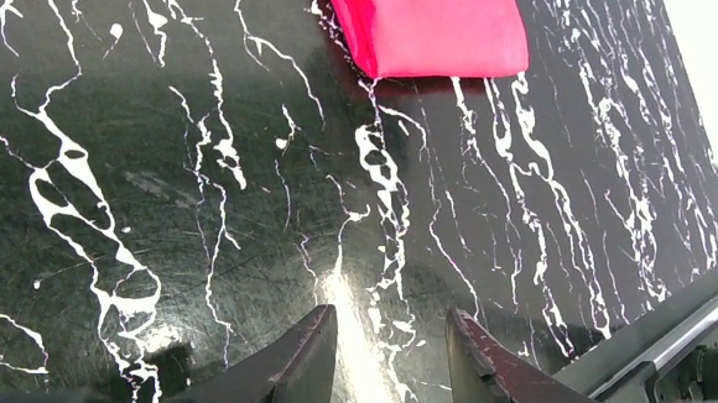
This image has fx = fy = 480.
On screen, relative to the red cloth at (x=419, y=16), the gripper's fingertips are lower.
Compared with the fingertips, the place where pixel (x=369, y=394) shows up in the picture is lower.
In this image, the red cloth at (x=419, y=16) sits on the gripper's right.
